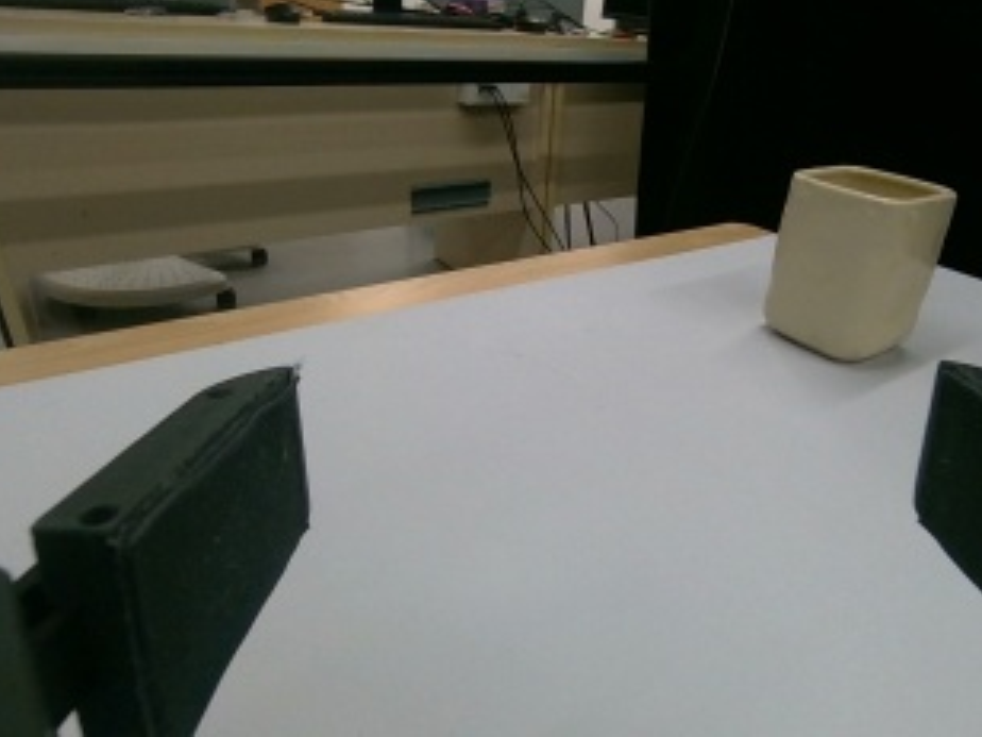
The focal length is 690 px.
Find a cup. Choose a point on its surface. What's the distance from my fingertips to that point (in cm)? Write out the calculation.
Where the fingertips would meet: at (598, 400), depth ≈ 11.4 cm
Cup: at (865, 221), depth ≈ 40.3 cm
Ahead = object depth - fingertip depth = 40.3 - 11.4 = 28.9 cm
Right of the fingertips ≈ 18.1 cm
Down from the fingertips ≈ -8.5 cm
Distance = sqrt(ahead^2 + right^2 + down^2) = sqrt(28.9^2 + 18.1^2 + (-8.5)^2) = 35.1 cm
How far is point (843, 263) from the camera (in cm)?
41.9
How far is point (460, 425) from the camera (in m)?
0.355
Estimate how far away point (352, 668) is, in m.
0.224
